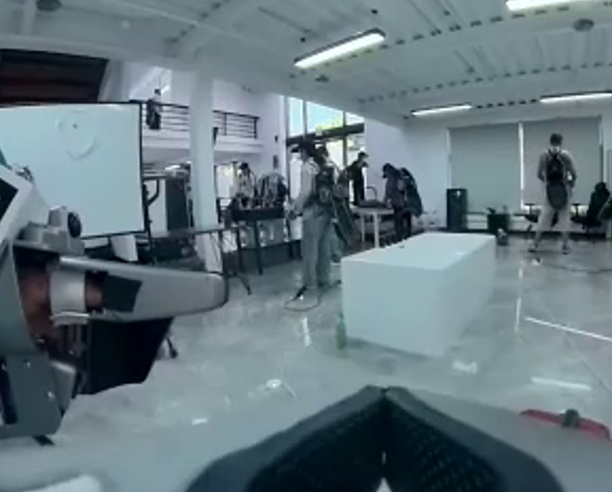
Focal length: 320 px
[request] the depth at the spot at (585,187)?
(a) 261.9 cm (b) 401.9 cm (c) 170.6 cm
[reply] b
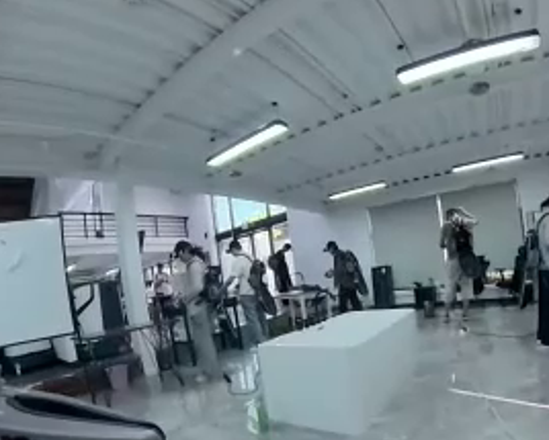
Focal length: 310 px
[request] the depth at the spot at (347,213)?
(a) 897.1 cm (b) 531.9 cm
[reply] b
